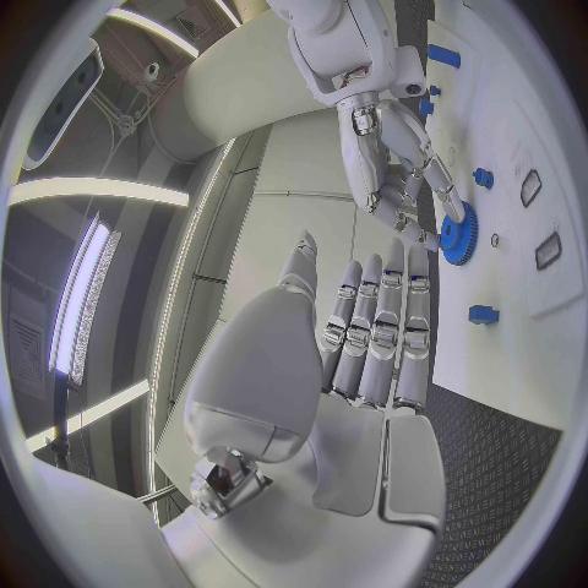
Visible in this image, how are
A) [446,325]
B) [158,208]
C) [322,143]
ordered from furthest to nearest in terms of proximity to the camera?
[158,208], [322,143], [446,325]

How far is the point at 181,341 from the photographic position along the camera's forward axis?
187.2 centimetres

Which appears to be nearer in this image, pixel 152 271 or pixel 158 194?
pixel 158 194

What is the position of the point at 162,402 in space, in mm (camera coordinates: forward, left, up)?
(1622, 1800, -1131)

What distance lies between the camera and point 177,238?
63.83 inches

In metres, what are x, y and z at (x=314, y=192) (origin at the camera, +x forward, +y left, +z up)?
(1.122, -0.124, 0.608)

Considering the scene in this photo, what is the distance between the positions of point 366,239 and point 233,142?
223.7cm

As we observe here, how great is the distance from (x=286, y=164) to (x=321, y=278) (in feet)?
2.917

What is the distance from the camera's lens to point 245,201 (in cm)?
184.5

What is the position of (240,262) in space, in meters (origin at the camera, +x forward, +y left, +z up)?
(1.246, 0.441, 0.213)

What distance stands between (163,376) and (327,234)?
230.8 cm

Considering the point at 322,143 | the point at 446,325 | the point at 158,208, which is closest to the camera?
the point at 446,325

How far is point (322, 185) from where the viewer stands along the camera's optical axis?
1.112 metres

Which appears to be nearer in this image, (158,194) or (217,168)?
(158,194)

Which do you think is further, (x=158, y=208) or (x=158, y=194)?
(x=158, y=208)

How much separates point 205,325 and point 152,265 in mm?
958

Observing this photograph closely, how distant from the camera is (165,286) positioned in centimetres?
154.0

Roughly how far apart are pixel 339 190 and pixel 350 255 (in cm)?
41.2

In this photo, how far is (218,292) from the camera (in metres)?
1.800

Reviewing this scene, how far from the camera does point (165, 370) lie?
1674 mm

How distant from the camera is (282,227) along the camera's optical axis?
1.164 meters

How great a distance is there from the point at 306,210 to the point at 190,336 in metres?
1.856

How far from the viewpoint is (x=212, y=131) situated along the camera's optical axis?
1.397m
